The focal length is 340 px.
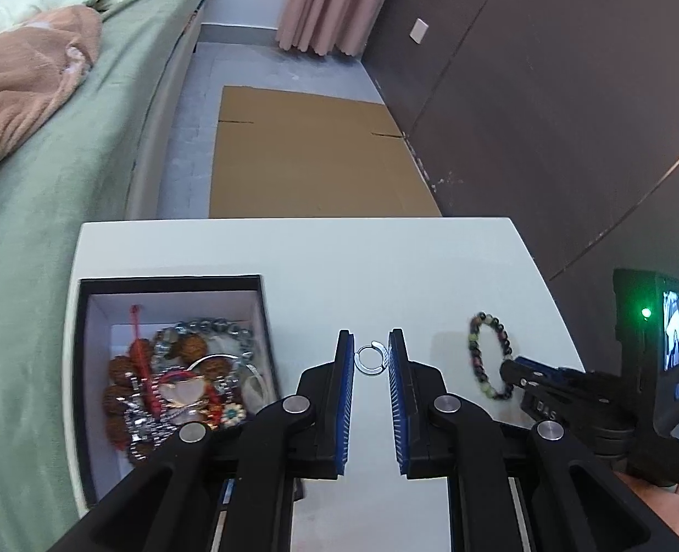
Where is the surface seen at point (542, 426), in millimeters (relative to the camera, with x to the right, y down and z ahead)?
(46, 36, 63)

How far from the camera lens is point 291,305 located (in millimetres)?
240

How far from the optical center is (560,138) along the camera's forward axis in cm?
59.6

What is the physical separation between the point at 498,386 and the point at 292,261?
0.197 m

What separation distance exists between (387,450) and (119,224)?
25.9cm

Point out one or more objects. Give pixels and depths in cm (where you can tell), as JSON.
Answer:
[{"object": "white worktop", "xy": [313, 255], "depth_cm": 26.6}, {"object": "open black jewelry box", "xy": [88, 376]}, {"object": "small silver ring", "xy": [371, 360]}]

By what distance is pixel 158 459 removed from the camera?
5.6cm

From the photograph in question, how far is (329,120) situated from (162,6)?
29.71 inches

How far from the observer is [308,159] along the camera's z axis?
0.996 metres

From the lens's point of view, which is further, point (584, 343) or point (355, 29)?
point (355, 29)

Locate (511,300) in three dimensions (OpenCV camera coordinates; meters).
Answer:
(0.168, 0.026, 0.301)

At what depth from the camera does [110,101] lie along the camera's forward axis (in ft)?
1.006

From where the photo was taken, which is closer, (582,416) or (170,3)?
(582,416)

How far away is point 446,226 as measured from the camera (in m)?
0.329

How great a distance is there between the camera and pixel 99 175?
0.268 meters

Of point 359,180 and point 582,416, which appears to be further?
point 359,180

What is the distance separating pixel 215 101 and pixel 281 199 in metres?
0.525

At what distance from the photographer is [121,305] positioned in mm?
163
